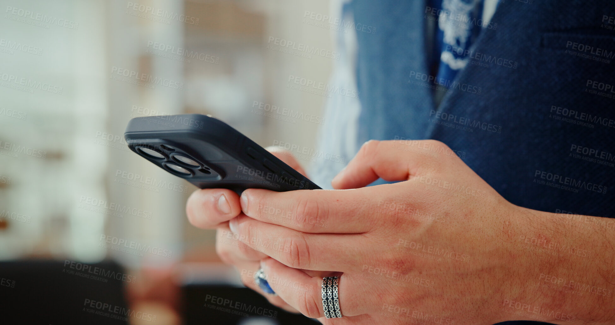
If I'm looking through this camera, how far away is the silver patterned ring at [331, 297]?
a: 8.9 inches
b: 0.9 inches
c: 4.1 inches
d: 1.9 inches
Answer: a
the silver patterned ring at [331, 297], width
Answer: 0.4 inches
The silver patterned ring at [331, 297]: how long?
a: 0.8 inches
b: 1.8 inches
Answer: a
